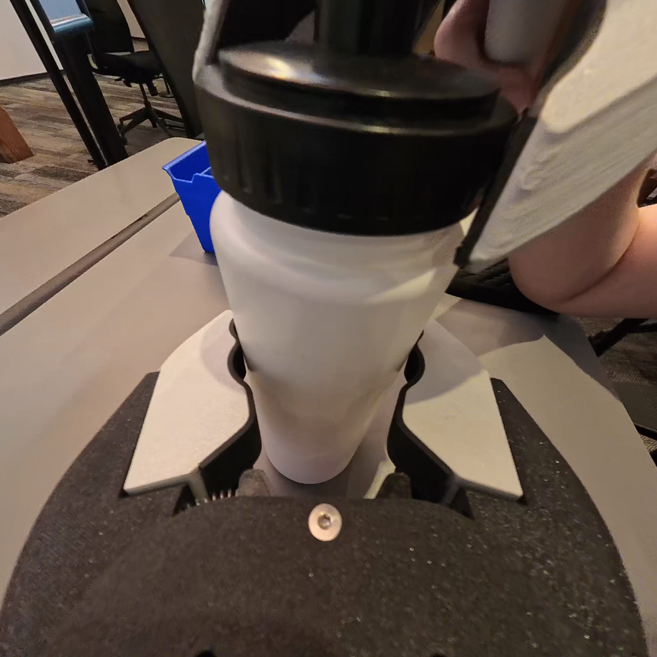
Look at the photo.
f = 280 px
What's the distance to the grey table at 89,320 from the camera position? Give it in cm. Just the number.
27.3
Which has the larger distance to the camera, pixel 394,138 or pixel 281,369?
pixel 281,369
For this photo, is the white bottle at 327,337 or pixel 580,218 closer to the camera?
white bottle at 327,337
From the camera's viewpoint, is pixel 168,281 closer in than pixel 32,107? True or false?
true
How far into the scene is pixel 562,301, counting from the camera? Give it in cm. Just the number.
30.2
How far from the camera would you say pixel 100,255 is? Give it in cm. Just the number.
34.0
